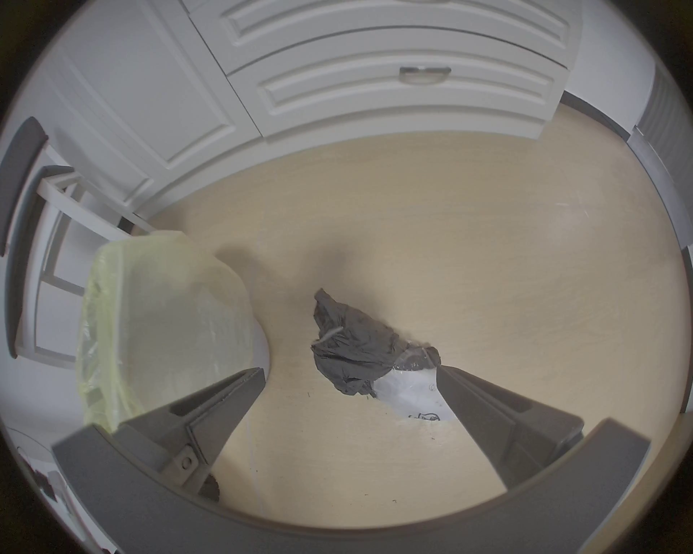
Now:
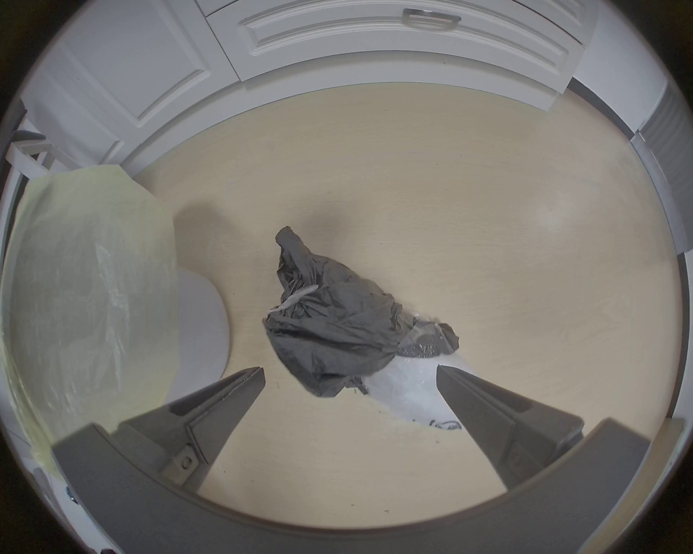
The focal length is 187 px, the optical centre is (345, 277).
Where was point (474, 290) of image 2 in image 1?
[457, 319]
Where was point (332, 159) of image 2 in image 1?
[345, 215]
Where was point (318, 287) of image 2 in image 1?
[343, 328]
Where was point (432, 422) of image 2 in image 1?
[419, 415]
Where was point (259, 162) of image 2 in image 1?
[285, 215]
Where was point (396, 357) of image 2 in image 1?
[392, 370]
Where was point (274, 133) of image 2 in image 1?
[295, 188]
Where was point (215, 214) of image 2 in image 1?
[251, 258]
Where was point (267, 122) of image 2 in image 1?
[288, 174]
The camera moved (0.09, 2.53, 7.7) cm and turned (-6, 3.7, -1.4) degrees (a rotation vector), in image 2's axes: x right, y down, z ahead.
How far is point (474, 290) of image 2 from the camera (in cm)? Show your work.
In image 1: (457, 319)
Lens distortion: too large to triangulate
Estimated depth ≈ 18.8 cm
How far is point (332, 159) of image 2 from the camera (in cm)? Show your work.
In image 1: (345, 215)
Lens distortion: too large to triangulate
Estimated depth ≈ 25.6 cm
